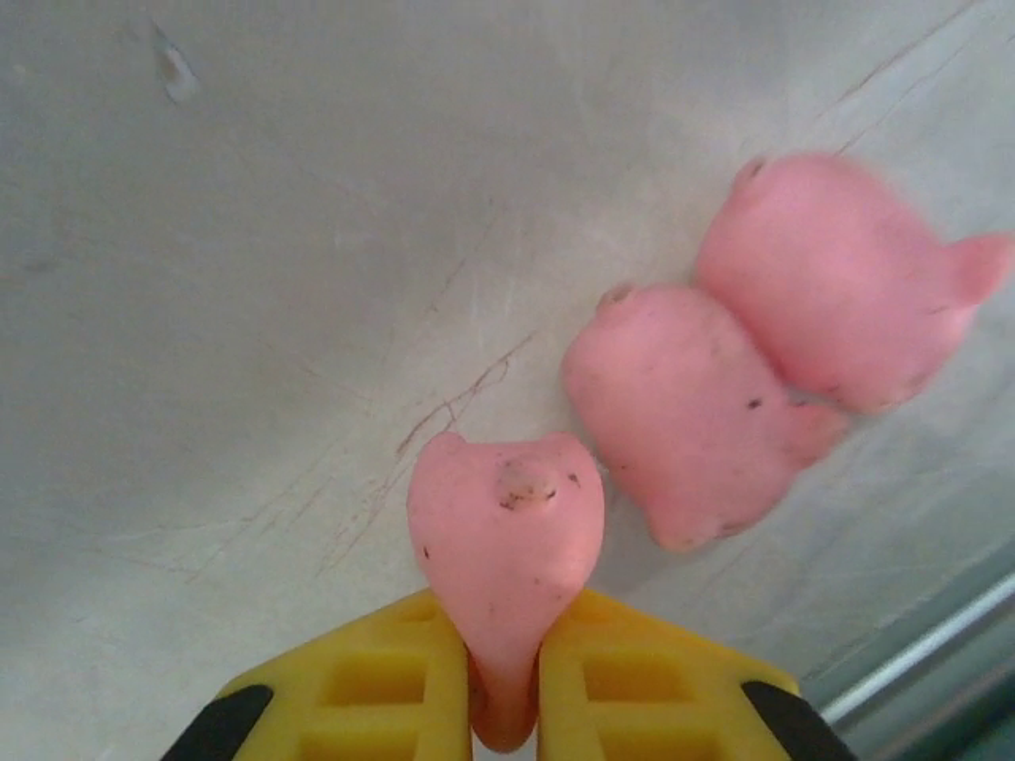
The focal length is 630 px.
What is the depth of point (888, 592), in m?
0.126
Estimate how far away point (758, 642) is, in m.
0.125
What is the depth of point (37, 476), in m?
0.107
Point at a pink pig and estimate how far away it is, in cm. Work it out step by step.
Location: (841, 281)
Opposite edges: (714, 222), (962, 339)
Span in the image = √((962 - 714)² + (339 - 222)²) = 274 px
True span ≈ 4.0 cm
Distance = focal length · true span / span in the image = 630 · 4.0 / 274 = 9.2 cm
